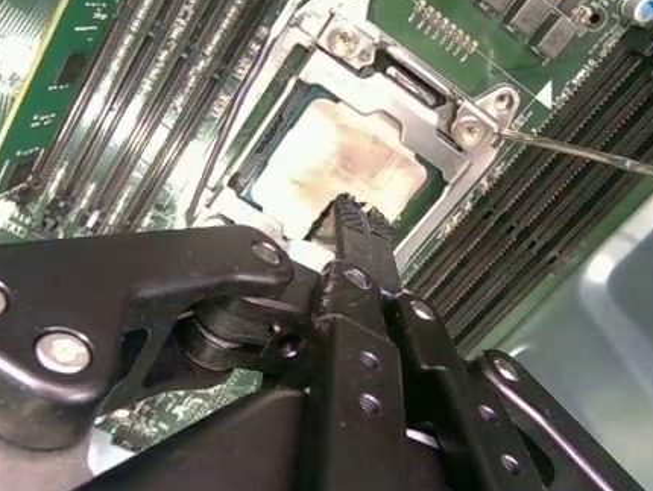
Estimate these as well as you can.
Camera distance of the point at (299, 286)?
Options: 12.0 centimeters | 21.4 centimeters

12.0 centimeters

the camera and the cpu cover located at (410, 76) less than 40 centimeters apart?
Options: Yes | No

Yes

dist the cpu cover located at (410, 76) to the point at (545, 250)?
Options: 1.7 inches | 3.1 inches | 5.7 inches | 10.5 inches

3.1 inches

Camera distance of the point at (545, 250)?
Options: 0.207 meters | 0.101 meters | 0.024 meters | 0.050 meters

0.207 meters

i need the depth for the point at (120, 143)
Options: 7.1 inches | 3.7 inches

7.1 inches

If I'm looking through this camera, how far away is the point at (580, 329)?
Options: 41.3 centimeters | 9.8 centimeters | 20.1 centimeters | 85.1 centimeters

20.1 centimeters

